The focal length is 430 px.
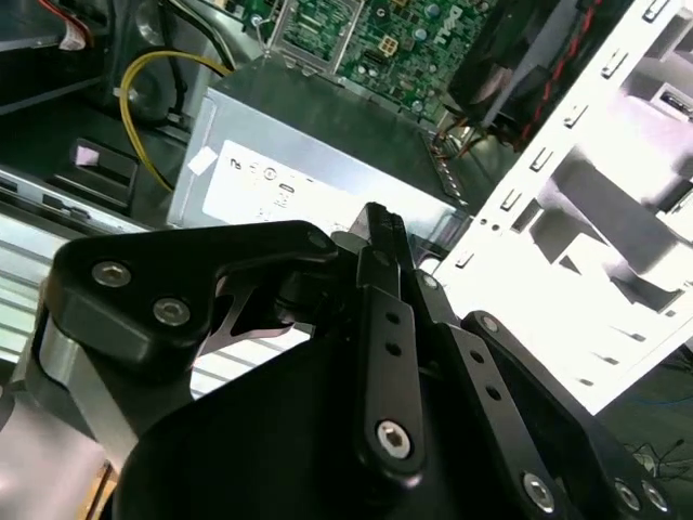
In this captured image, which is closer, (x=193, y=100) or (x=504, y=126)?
(x=504, y=126)

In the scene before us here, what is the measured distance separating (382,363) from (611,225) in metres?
0.28

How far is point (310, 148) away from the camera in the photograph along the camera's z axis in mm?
205

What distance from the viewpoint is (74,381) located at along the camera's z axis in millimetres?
76

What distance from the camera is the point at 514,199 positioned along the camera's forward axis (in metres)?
0.20

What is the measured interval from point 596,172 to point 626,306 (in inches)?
6.98

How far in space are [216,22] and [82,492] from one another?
0.43m

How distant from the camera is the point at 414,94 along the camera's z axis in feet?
1.06

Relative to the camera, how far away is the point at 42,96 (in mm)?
268

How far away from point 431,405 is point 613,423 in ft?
7.06

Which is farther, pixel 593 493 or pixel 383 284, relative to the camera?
pixel 383 284

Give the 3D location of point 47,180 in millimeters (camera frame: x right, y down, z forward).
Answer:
(-150, -39, 214)

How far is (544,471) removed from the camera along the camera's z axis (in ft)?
0.23

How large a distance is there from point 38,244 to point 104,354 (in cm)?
19.3

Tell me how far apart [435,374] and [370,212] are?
2.95 inches

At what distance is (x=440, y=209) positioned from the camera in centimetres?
21.8

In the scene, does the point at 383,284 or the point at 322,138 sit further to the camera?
the point at 322,138

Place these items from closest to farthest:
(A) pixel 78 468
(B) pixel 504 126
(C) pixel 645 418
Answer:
(B) pixel 504 126
(A) pixel 78 468
(C) pixel 645 418

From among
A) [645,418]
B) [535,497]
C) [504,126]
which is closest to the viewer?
[535,497]

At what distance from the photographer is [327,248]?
0.12 meters

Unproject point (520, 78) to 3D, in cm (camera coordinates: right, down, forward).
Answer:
(7.5, -7.7, 18.3)

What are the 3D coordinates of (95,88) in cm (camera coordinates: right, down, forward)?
(-19.4, -13.2, 32.9)

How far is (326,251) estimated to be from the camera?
0.380ft
